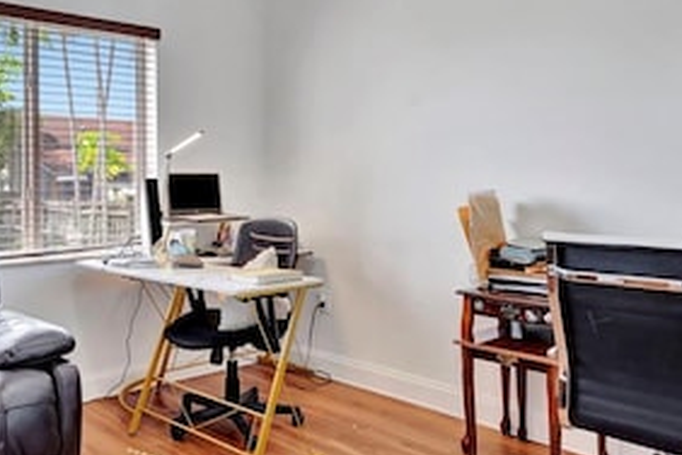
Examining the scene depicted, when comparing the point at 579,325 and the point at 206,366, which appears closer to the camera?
the point at 579,325

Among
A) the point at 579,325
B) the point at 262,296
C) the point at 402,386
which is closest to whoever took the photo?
the point at 579,325

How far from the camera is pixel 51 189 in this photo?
3.42 m

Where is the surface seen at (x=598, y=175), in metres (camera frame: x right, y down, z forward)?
(1.08, -0.24, 3.00)

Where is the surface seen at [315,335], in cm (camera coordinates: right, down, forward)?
(-19, 66, 419)

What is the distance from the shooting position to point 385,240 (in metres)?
3.80

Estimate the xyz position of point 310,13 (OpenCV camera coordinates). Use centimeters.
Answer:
(-21, -136, 409)

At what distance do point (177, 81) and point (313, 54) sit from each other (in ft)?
2.84

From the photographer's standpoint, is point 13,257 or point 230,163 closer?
point 13,257

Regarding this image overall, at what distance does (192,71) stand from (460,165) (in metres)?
1.73

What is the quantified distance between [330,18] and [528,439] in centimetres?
253

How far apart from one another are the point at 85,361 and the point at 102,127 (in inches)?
51.6

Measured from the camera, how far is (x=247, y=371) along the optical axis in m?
4.19

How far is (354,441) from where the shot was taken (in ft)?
10.3

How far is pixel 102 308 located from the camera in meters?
3.57

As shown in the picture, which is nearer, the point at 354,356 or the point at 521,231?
the point at 521,231

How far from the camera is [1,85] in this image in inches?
125

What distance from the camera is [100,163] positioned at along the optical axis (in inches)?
143

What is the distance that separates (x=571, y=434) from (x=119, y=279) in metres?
2.39

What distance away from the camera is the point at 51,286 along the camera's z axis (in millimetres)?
3349

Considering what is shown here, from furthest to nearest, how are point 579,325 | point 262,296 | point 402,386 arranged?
point 402,386 > point 262,296 > point 579,325

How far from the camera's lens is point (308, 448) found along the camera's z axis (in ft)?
9.95

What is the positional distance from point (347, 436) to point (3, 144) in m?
2.25
